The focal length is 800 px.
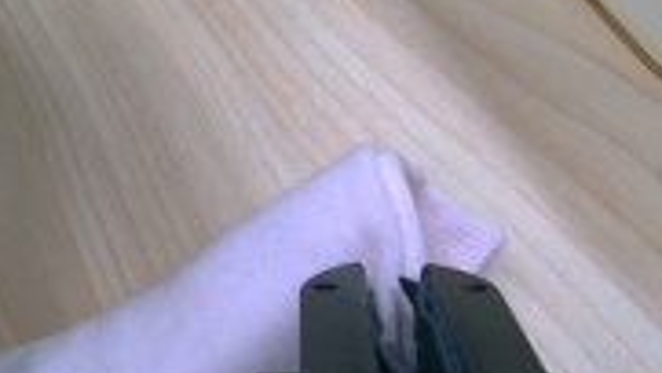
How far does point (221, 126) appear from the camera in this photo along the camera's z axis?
0.160m

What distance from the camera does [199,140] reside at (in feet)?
0.518

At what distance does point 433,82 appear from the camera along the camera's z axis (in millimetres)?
169

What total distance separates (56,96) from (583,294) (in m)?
0.110

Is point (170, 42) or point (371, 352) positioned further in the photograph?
point (170, 42)

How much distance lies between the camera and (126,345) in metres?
0.096

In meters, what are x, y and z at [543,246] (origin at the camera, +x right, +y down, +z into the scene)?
(0.038, 0.011, 0.144)

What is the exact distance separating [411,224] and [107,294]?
6.1cm

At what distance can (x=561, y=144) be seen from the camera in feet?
0.522

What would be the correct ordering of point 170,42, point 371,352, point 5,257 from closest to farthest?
1. point 371,352
2. point 5,257
3. point 170,42

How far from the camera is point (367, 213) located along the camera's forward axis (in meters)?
0.104

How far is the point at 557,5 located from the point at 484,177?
54 mm

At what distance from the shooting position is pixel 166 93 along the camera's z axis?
16.5cm

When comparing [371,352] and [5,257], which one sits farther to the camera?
[5,257]

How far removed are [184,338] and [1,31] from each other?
109 millimetres

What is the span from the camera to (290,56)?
0.566 feet

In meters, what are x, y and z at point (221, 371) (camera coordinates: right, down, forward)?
(-0.013, 0.022, 0.093)

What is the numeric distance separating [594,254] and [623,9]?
0.193ft

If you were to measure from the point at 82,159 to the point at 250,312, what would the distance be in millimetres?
71

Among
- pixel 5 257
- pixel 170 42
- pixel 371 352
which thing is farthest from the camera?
pixel 170 42

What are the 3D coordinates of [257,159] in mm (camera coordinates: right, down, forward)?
(-14, -5, 155)

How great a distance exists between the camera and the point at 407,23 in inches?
7.06
